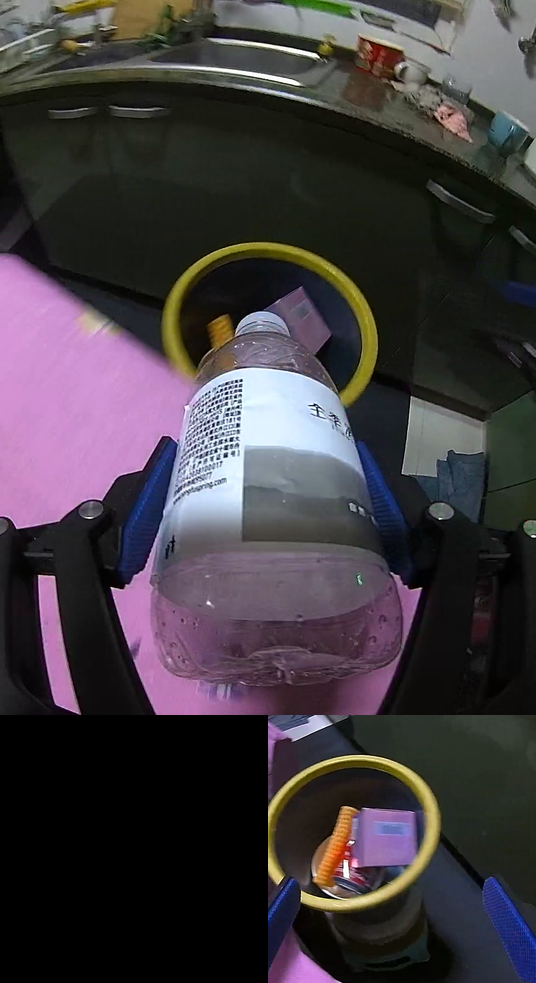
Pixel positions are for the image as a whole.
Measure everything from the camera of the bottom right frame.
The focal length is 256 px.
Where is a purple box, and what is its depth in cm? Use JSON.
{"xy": [387, 838], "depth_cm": 34.1}
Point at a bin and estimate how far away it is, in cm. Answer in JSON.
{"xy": [276, 813], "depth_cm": 33.5}
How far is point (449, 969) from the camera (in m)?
0.733
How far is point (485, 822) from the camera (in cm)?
67.3
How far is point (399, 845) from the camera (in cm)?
34.5
